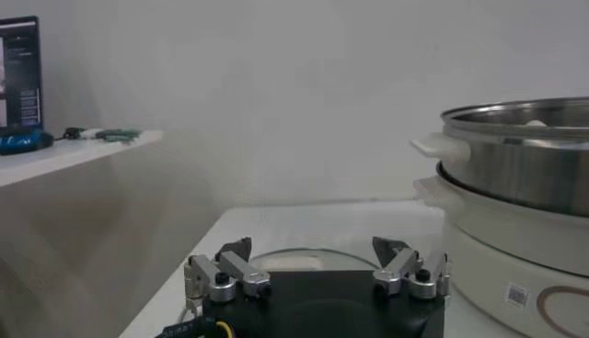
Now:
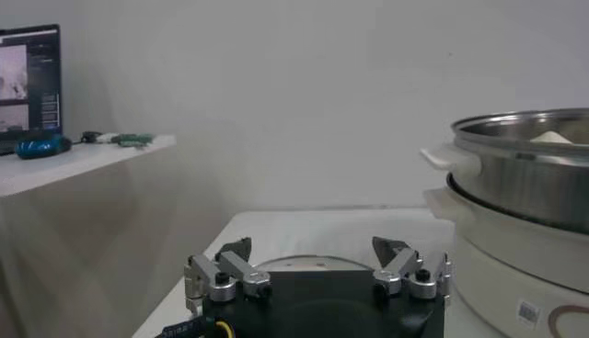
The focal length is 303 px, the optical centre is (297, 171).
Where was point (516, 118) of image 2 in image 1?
[503, 108]
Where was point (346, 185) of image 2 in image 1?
[336, 178]
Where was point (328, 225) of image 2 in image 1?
[319, 218]
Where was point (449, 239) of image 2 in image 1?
[439, 228]
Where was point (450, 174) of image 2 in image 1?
[440, 164]
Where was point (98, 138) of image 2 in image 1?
[81, 133]
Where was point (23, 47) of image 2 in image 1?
[1, 40]
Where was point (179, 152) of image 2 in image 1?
[166, 148]
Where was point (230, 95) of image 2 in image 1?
[218, 88]
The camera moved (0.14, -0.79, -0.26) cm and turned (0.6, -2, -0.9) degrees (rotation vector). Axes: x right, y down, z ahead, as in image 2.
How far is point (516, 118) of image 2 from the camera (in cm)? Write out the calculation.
Match in image 1: (503, 108)
Lens distortion: small
Corrected for the turn = (503, 108) rotated by (-0.6, 2, 0.9) degrees = (519, 113)
Shift in y = 113 - 118 = -5 px, too small to triangulate
Depth by eye ≈ 44.7 cm
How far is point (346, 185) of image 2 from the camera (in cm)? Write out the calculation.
Match in image 1: (336, 178)
Lens distortion: small
Corrected for the turn = (336, 178) rotated by (-0.6, 2, 0.9) degrees = (347, 182)
Shift in y = 182 - 185 = -3 px, too small to triangulate
Depth by eye ≈ 70.6 cm
